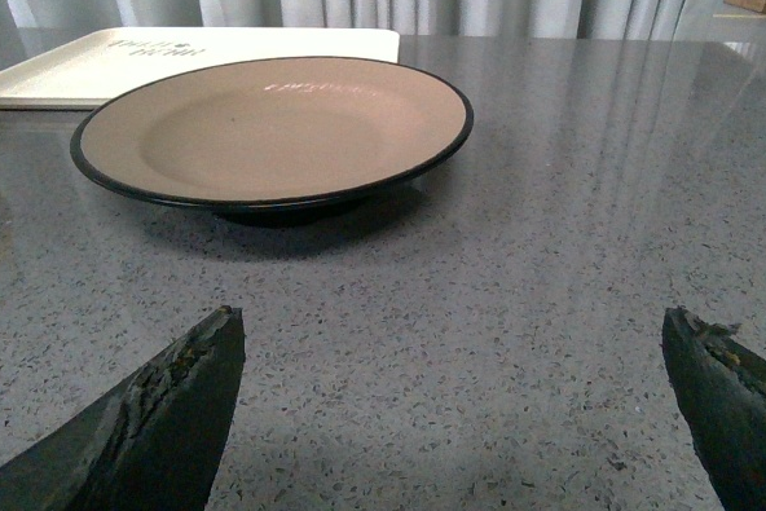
Laterally, the plate near <280, 135> lies away from the gripper tips by 9.1 centimeters left.
The approach-axis offset between the TCP and the plate near <280, 135> is 25.2 centimeters.
